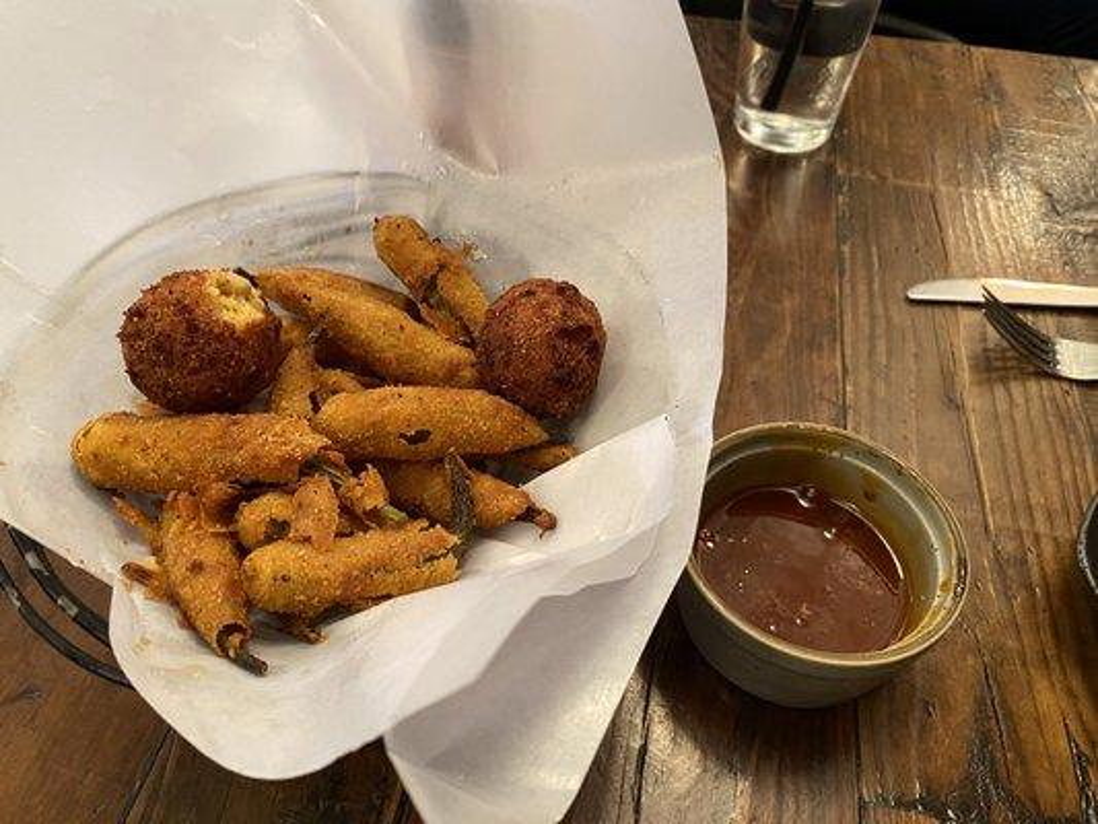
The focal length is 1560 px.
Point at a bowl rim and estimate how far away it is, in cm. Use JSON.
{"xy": [827, 656], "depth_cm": 43.1}
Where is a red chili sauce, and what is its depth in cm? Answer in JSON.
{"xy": [804, 569], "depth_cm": 47.2}
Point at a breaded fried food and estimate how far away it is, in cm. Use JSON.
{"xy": [192, 450], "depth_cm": 46.0}
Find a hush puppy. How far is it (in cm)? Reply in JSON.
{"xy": [200, 342], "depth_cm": 46.4}
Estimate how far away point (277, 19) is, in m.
0.562
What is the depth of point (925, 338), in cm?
61.2
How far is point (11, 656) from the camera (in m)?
0.483
